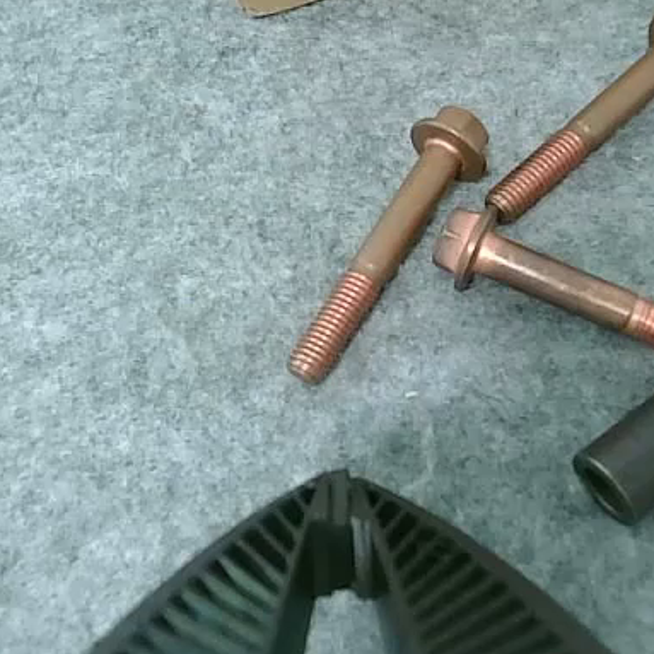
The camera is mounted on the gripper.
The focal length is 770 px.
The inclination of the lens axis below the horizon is 63 deg.
